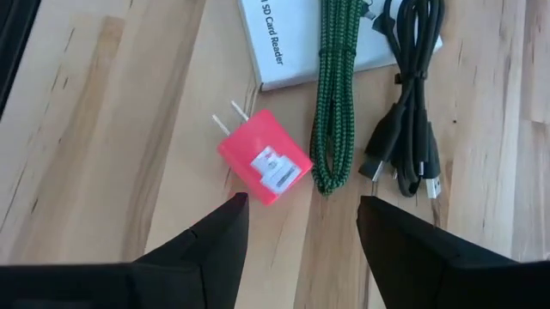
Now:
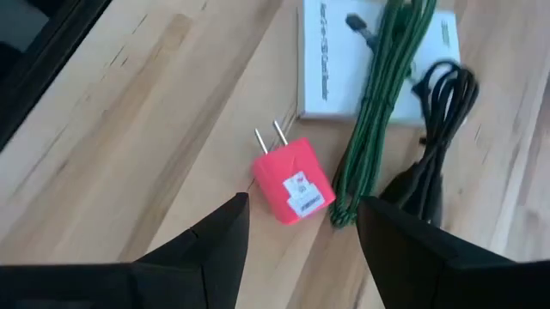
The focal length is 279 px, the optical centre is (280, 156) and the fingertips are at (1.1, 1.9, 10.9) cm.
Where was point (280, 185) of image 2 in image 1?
[249, 166]
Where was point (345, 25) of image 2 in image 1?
out of view
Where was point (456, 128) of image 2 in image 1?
[429, 54]
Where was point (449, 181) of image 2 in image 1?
[440, 112]
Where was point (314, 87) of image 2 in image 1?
[266, 54]
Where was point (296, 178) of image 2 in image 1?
[264, 155]
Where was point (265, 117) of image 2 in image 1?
[225, 99]
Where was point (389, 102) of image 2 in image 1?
[349, 47]
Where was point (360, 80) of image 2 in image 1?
[313, 31]
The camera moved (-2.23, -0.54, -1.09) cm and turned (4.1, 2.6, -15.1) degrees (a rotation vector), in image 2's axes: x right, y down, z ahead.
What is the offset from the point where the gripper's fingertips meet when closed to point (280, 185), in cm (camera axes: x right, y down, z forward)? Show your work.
Match in image 1: (249, 166)
Lens distortion: small
With the camera's turn undone = (249, 166) rotated by (-4.1, -2.6, 15.1) degrees = (232, 176)
Parallax in x = 232 - 280 = -48 px
Pixels from centre = 232 - 280 = -48 px
Depth = (focal length · move right - pixels from centre · move ahead) / parallax = (279 · (-2.23) - (-48) · (-1.09)) / (-48) = (-622.17 - 52.32) / (-48) = -674.49 / (-48) = 14.1 cm
Right of the camera = (x - centre x) · depth / focal length = (280 - 280) · 14.1 / 279 = 0.0 cm
Down from the camera = (y - centre y) · depth / focal length = (185 - 156) · 14.1 / 279 = 1.5 cm
Offset = (right, down, depth) - fingertips = (0.0, 1.5, 14.1) - (1.1, 1.9, 10.9) = (-1.1, -0.4, 3.2) cm
Would closing now pinch that exact spot? no
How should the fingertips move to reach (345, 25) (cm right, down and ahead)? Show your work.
Match in image 1: out of view, so can't triangulate
Depth ≈ 18.4 cm
Right of the camera ≈ 4.3 cm
Down from the camera ≈ -8.8 cm
Offset = (right, down, depth) - fingertips = (4.3, -8.8, 18.4) - (1.1, 1.9, 10.9) = (3.2, -10.7, 7.5) cm
Would closing now pinch that exact spot? no
